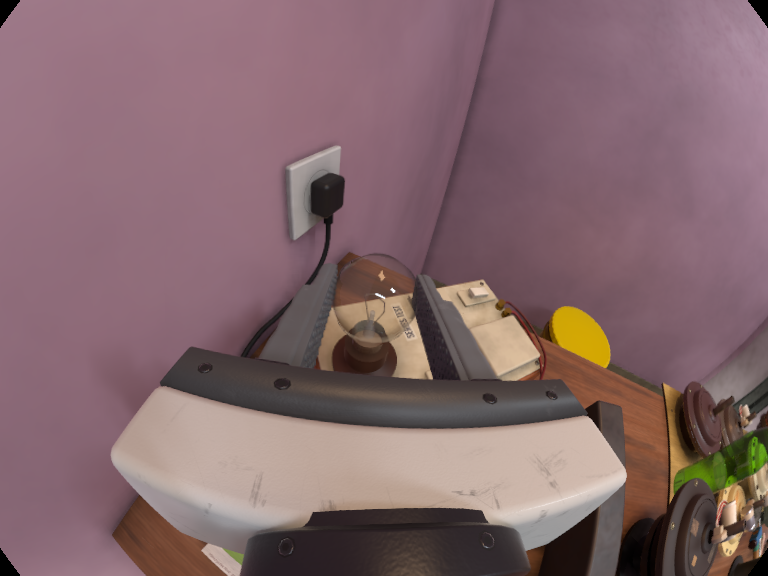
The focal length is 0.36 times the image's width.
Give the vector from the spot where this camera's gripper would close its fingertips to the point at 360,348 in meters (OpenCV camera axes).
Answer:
(-0.012, 0.051, 0.008)

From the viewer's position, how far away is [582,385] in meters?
0.325

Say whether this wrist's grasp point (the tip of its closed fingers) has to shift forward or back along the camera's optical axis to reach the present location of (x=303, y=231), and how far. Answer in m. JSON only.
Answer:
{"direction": "forward", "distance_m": 0.081}

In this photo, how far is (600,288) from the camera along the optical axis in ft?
3.334

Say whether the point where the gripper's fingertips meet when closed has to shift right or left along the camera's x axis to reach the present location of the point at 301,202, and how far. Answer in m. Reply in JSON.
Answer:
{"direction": "left", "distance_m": 0.076}

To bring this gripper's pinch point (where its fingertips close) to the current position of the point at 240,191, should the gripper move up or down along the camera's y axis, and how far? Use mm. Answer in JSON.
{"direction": "up", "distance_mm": 73}

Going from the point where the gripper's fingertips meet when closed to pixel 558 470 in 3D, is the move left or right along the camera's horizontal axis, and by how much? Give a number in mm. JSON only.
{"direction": "right", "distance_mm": 48}

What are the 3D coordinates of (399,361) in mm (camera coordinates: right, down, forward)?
(15, 70, 260)

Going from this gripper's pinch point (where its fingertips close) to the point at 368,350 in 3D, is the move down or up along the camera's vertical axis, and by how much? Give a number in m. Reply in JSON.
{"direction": "down", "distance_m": 0.052}

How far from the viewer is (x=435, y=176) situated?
2.694 feet

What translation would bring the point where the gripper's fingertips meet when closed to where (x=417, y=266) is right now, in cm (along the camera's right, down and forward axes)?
(15.8, -9.4, 104.8)

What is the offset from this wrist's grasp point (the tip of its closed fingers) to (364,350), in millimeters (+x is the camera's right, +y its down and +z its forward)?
(-9, 52, 9)

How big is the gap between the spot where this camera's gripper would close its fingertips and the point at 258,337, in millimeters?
170

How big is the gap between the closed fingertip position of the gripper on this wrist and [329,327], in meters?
0.094

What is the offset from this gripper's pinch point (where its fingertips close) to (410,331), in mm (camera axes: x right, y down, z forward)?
(34, 48, 78)

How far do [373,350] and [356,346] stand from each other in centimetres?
1.4

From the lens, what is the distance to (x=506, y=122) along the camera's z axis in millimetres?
826
